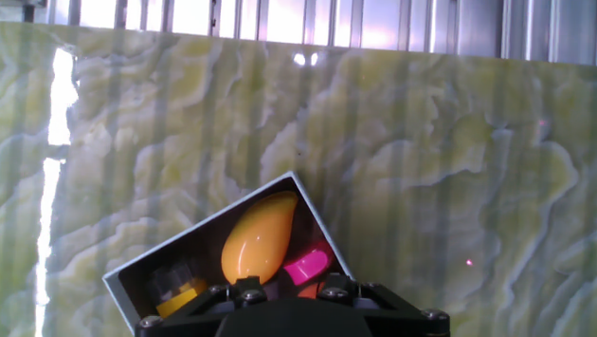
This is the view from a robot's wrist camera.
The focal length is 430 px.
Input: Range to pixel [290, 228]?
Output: Around 333 millimeters.
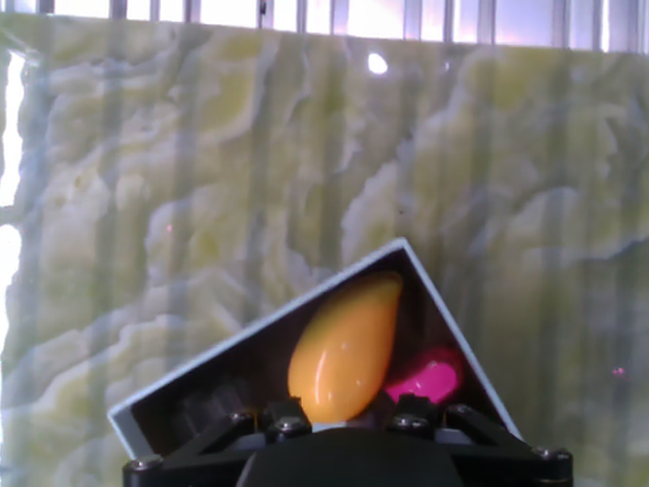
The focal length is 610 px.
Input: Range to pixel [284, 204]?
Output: Around 325 millimeters.
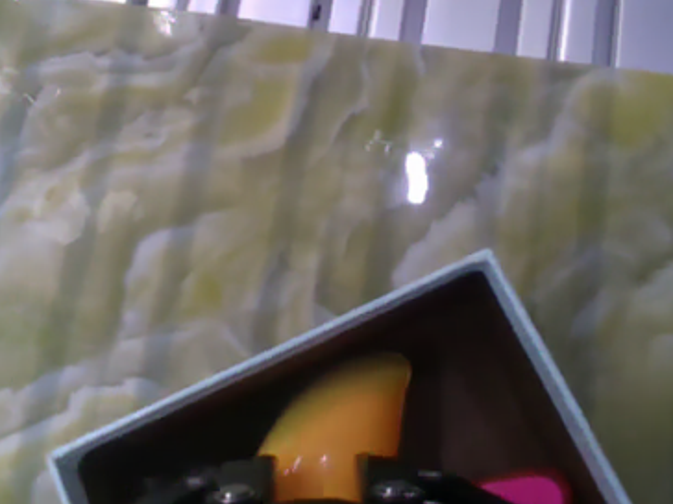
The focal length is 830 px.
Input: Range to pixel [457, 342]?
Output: Around 284 millimeters.
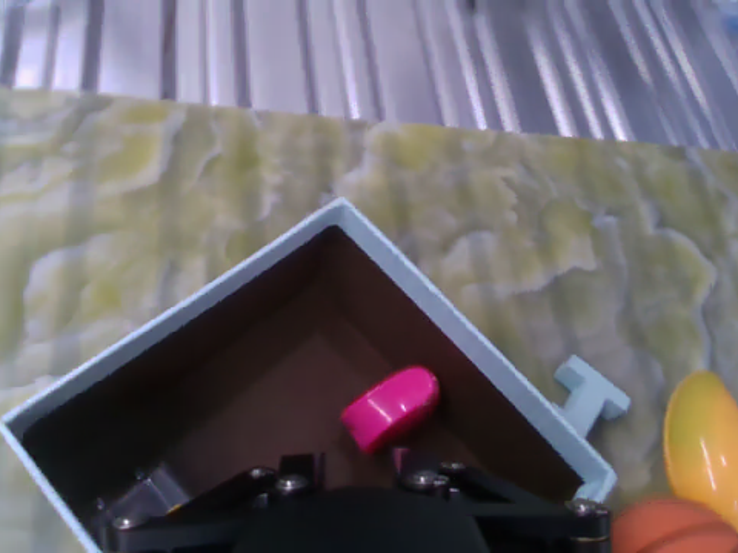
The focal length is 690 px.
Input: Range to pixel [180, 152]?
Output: Around 355 millimeters.
